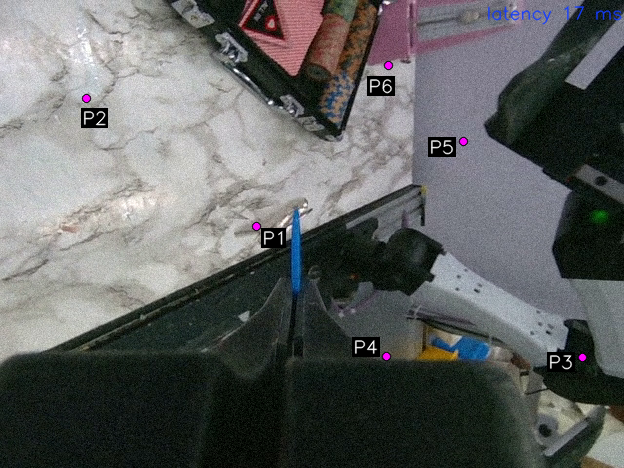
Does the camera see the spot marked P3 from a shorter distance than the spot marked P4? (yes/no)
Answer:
yes
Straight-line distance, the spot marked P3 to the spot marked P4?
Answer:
I get 43.2 cm.
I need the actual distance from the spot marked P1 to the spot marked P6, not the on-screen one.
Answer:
I'd say 37.9 cm.
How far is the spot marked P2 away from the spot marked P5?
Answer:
About 65.5 cm, straight-line.
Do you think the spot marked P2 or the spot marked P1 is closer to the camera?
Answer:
The spot marked P2 is the nearer one.
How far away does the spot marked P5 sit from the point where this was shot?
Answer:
I'd estimate 74.3 cm.
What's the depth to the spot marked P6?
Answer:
The depth is 63.7 cm.
